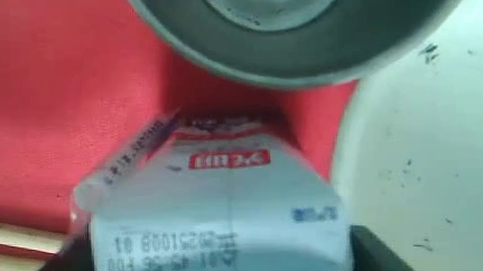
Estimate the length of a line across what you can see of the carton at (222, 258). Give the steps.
Real size ≈ 4.4 cm
Endpoints: (93, 262), (351, 255)
Size in the image = √((351 - 93)² + (262 - 255)²) = 258 px
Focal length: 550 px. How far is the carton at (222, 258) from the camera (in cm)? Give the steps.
Distance = focal length · real size / size in the image = 550 · 4.4 / 258 = 9.4 cm
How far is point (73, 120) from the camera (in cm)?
19.5
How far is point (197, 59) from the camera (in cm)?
11.1
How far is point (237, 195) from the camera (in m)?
0.095
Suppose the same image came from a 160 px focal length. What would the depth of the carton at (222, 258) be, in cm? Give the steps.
Distance = focal length · real size / size in the image = 160 · 4.4 / 258 = 2.7 cm
